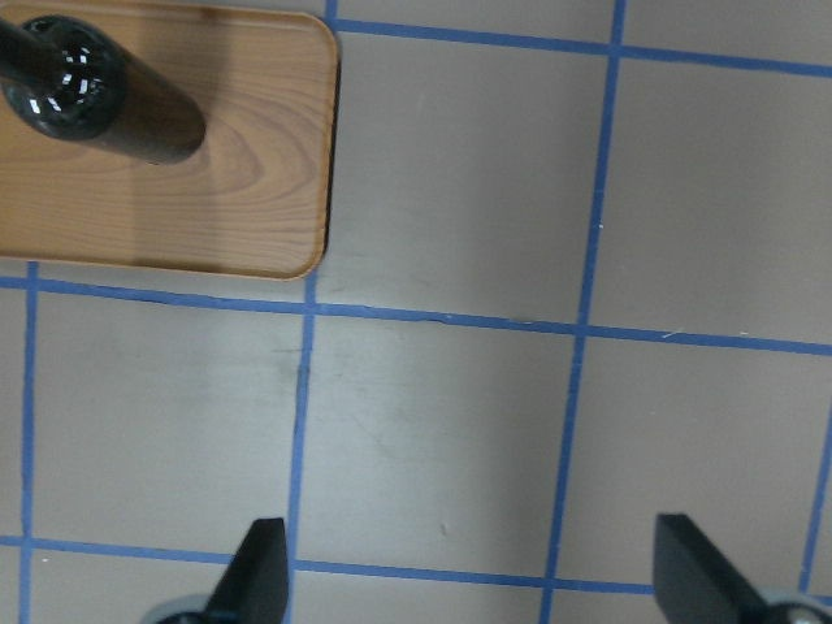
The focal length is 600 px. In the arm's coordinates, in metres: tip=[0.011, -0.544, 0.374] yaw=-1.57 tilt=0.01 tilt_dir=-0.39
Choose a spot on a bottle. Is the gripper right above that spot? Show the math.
Bottle: at (70, 81)
Where the gripper would land: (432, 337)
Offset right in the picture ≈ -0.205 m
Offset up in the picture ≈ 0.170 m
Picture right, in the arm's axes = (cos(yaw), sin(yaw)) = (cos(-1.57), sin(-1.57)) = (0.001, -1.000)
Picture up, in the arm's axes = (-sin(yaw), cos(yaw)) = (1.000, 0.001)
Move = offset right × picture right + offset up × picture up = -0.205 × (0.001, -1.000) + 0.170 × (1.000, 0.001) = (0.170, 0.205) m
Target = tip + move = (0.011, -0.544) + (0.170, 0.205) = (0.181, -0.339) m
Length of the move = √(0.170² + 0.205²) = 0.266 m
Lined up (within 0.02 m)? 0.266 ≥ 0.02, so no
